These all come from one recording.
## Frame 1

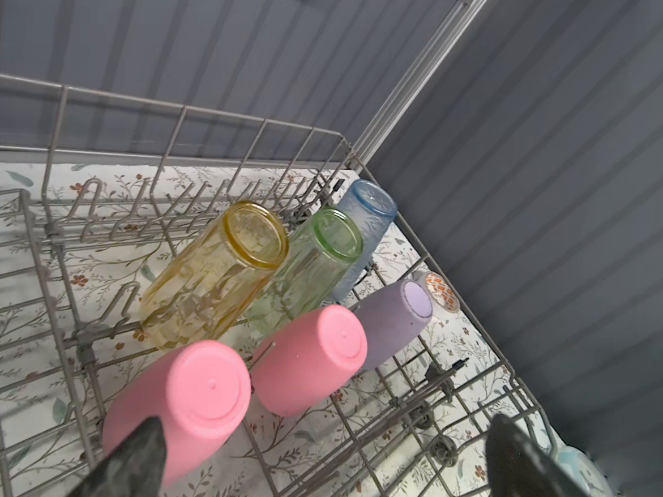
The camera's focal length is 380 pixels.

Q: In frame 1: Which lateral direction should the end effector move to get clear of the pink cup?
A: right
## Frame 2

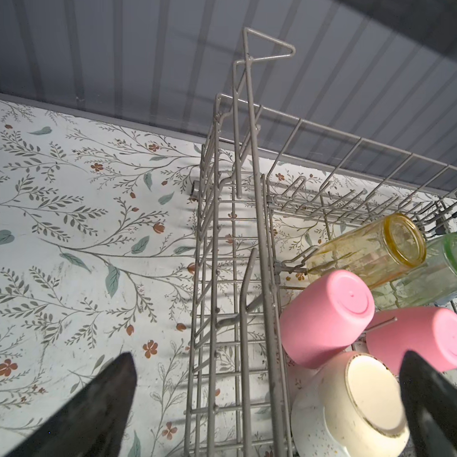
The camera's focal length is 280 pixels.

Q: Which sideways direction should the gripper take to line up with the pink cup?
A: right
